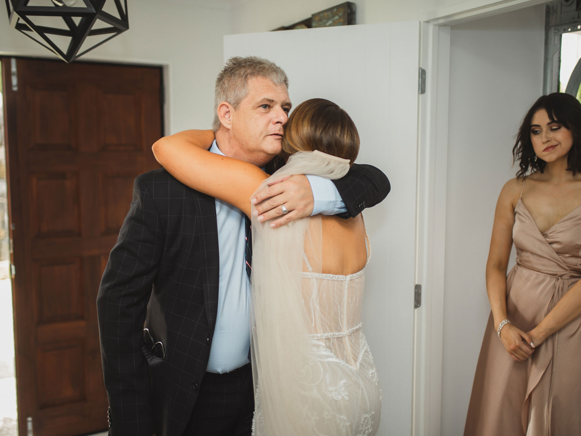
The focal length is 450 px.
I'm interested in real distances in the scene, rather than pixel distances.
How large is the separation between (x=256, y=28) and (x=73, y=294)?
7.54 feet

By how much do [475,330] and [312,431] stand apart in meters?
1.70

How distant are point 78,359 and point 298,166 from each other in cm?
273

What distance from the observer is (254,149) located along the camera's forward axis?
1334 mm

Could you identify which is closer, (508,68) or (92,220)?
(508,68)

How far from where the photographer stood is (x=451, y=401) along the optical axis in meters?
2.47

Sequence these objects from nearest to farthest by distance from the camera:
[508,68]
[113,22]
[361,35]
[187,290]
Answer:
[187,290] < [113,22] < [361,35] < [508,68]

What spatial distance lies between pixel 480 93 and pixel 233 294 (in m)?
1.85

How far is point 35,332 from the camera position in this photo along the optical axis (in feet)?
9.89

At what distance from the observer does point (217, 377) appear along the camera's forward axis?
1.35 metres

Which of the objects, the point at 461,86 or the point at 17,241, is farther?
the point at 17,241

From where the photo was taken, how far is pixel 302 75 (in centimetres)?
218

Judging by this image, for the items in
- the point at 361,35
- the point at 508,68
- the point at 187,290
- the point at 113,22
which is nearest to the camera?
the point at 187,290

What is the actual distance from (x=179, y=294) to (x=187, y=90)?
241 centimetres

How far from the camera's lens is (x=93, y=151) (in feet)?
10.1

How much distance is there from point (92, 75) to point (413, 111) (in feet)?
7.29

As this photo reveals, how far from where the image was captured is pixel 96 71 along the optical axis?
307cm

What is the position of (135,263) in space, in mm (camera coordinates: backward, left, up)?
(-1185, 412, -121)

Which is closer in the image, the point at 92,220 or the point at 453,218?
the point at 453,218

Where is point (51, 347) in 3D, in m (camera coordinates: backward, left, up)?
(-3.07, 1.65, -0.89)

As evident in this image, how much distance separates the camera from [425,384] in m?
2.24

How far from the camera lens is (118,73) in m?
3.15

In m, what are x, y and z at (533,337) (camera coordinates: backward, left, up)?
(-1.90, -1.01, -0.50)
